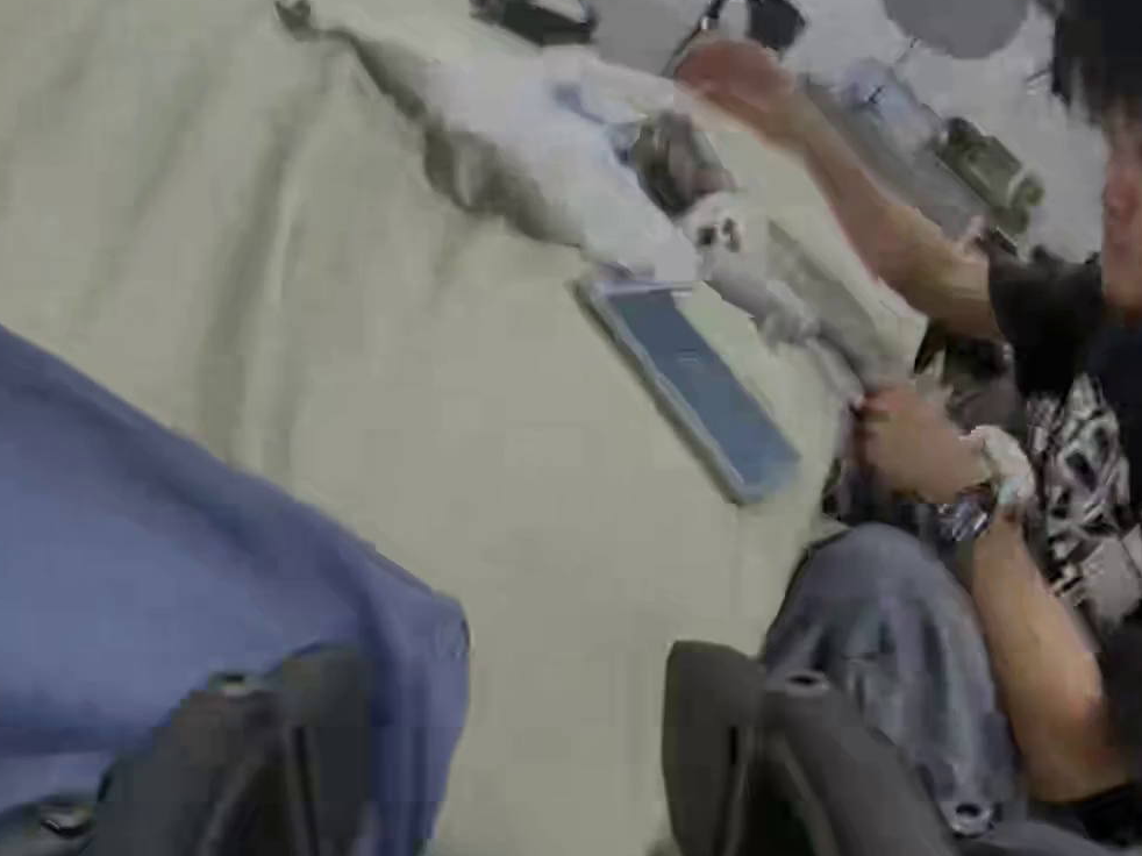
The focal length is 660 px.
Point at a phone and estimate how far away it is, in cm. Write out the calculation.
Pixel: (734, 439)
Edge pixels: (611, 281), (775, 489)
Span in the image = √((775 − 611)² + (489 − 281)²) = 265 px
Actual span ≈ 14.9 cm
Depth = focal length × actual span ÷ span in the image = 660 × 14.9 ÷ 265 = 37.1 cm
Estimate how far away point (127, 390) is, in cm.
18.2
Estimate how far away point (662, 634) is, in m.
0.237
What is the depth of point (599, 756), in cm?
18.9
